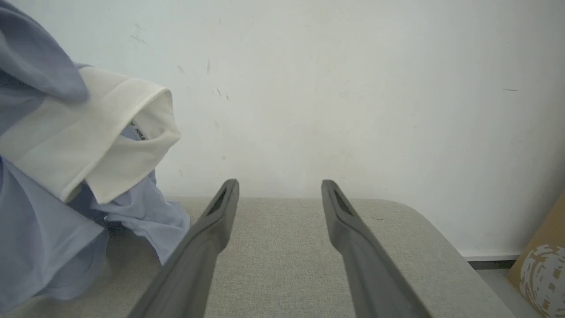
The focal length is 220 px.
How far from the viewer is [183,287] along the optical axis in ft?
0.20

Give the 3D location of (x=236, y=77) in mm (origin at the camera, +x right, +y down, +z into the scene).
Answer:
(-100, -182, 486)

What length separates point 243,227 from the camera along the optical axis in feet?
1.23

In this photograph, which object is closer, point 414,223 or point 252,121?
point 414,223

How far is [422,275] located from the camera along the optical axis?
30.1 centimetres

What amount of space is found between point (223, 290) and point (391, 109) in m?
0.50

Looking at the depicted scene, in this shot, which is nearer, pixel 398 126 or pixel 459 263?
pixel 459 263

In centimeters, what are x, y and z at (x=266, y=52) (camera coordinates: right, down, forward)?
(-3.1, -22.6, 46.3)

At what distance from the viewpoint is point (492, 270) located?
2.356 ft

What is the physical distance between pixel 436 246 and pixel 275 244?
10.76 inches

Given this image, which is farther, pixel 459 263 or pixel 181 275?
pixel 459 263

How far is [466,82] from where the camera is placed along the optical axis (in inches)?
18.91

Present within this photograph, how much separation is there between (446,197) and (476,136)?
0.616 ft

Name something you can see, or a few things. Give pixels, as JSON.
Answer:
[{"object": "white collar", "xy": [88, 136]}]

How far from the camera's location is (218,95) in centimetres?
50.4

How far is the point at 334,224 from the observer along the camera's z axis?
87 mm

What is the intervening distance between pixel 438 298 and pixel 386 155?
35.3 cm

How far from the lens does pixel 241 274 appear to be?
283mm
